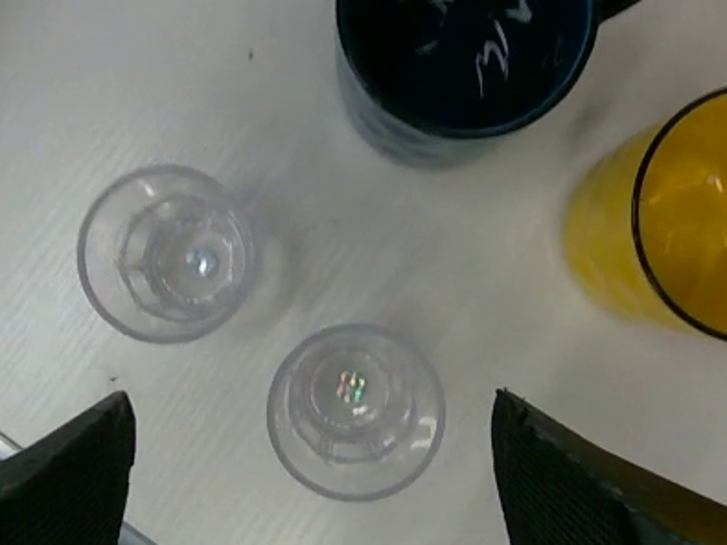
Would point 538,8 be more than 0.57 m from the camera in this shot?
No.
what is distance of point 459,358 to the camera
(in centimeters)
Close to 32.7 cm.
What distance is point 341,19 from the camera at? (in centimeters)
Looks like 24.4 cm.
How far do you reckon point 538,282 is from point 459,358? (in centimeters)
Close to 4.9 cm.
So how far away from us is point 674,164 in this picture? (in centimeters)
About 31.5 cm.
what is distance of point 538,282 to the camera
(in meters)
0.330 m or so.
